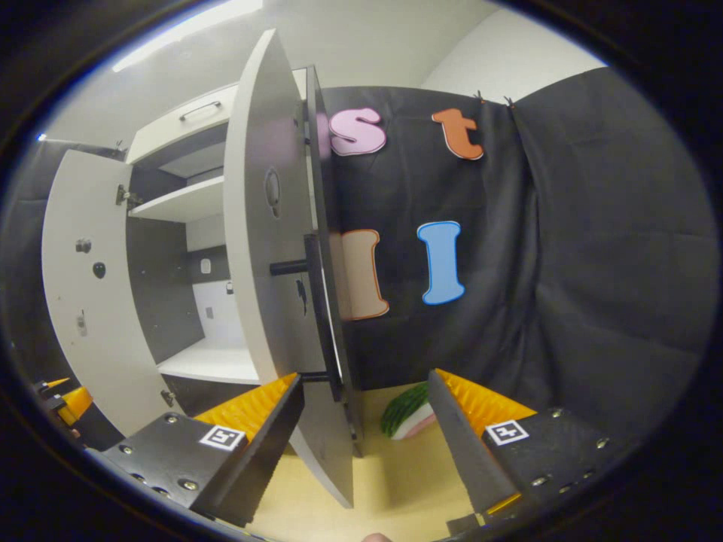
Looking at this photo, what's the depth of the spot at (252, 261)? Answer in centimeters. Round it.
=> 13 cm
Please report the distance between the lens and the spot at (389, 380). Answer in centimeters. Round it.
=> 77 cm
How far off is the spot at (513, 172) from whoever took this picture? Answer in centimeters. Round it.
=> 68 cm
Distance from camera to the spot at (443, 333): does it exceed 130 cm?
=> No
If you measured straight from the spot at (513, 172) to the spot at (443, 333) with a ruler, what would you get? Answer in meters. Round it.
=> 0.71 m
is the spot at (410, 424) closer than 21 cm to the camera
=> No
